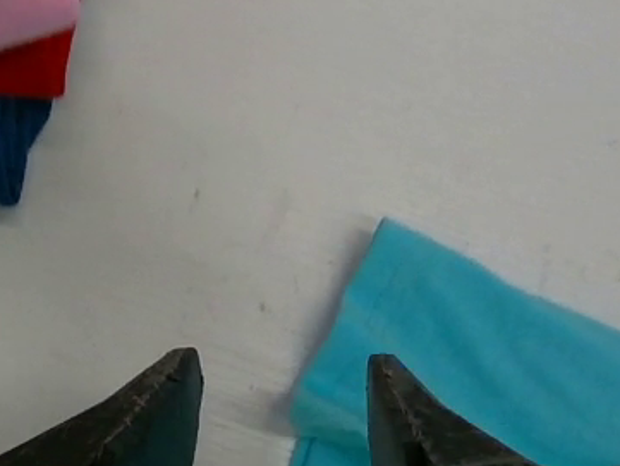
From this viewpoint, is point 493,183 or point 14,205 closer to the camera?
point 14,205

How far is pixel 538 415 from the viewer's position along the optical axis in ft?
0.798

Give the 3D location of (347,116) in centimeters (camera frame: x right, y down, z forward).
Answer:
(1.5, -4.6, 27.3)

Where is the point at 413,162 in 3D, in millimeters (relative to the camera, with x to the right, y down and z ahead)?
(41, -27, 271)

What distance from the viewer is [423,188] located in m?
0.268

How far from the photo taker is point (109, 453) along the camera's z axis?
0.288ft

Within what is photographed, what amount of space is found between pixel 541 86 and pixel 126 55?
0.566 ft

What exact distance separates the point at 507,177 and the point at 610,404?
97 millimetres

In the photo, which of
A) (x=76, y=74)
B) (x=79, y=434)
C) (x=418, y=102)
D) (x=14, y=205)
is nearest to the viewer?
(x=79, y=434)

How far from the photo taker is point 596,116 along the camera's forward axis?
0.965ft

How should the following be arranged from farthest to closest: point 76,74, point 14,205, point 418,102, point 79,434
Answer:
1. point 418,102
2. point 76,74
3. point 14,205
4. point 79,434

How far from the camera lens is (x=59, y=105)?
0.253 meters

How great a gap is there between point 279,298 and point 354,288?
0.028m

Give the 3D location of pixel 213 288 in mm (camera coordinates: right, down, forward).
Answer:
(-34, 20, 240)

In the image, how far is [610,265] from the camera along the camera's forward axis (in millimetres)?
271

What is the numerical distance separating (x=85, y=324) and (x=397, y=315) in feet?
0.362

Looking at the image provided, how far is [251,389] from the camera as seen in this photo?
0.230m

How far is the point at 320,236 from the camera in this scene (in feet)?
0.832

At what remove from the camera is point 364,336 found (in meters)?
0.241

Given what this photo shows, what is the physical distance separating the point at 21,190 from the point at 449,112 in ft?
0.549

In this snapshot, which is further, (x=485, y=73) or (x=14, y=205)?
(x=485, y=73)

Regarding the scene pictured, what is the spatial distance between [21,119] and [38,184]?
25 mm
